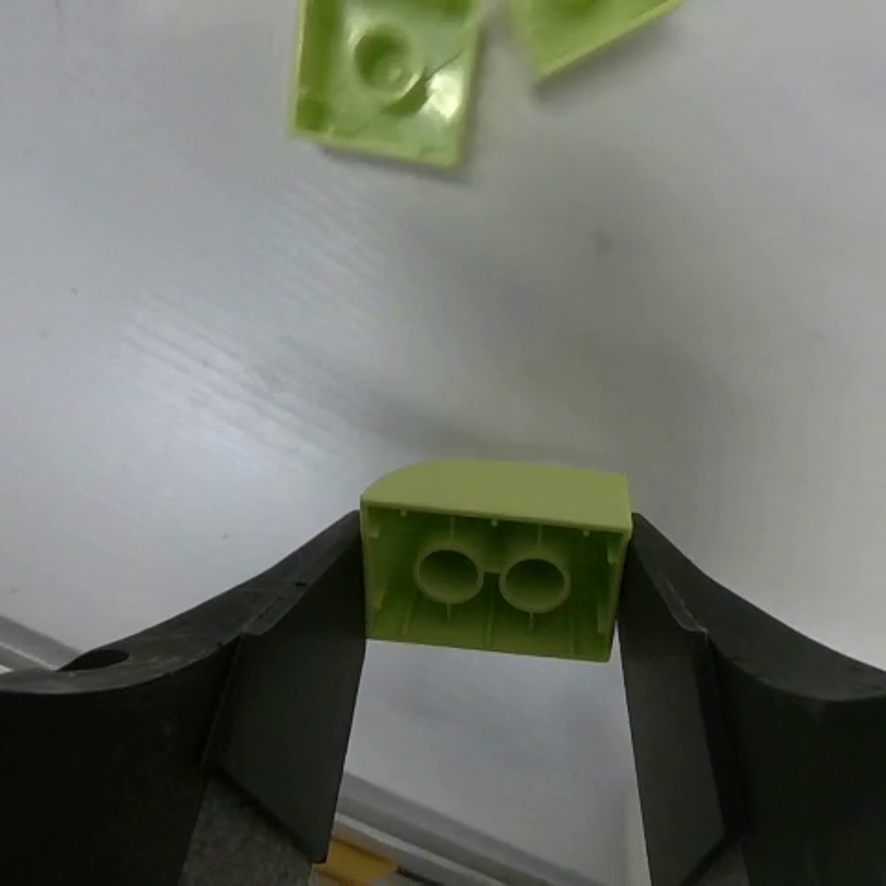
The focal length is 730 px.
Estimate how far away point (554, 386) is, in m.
0.166
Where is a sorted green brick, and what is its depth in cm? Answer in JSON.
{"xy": [488, 554], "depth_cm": 12.8}
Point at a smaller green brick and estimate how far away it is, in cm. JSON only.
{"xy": [562, 32], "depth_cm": 12.3}
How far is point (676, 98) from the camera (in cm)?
14.6
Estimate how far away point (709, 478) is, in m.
0.175
